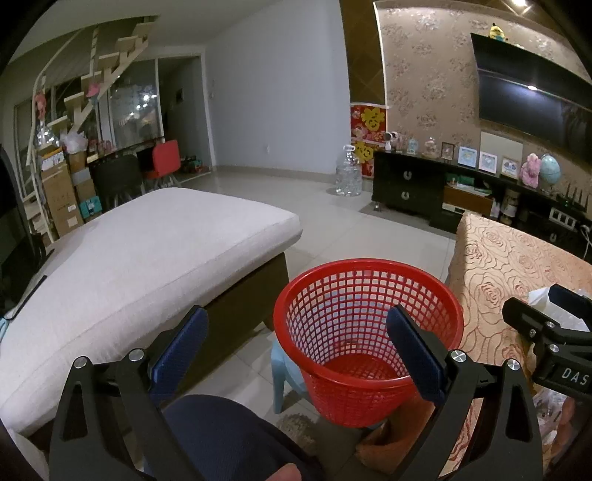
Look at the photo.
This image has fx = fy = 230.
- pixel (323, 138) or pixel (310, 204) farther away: pixel (323, 138)
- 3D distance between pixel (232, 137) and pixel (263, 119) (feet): 2.4
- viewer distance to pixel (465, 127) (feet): 3.9
